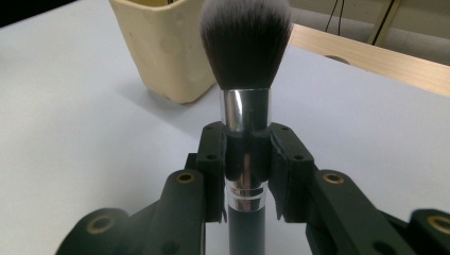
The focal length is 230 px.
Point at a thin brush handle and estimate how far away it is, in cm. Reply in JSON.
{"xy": [247, 222], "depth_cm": 9.1}
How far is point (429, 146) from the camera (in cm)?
20.5
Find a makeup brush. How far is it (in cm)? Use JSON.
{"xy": [245, 26], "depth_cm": 6.2}
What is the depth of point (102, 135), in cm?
24.3
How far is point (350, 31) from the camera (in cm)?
129.6
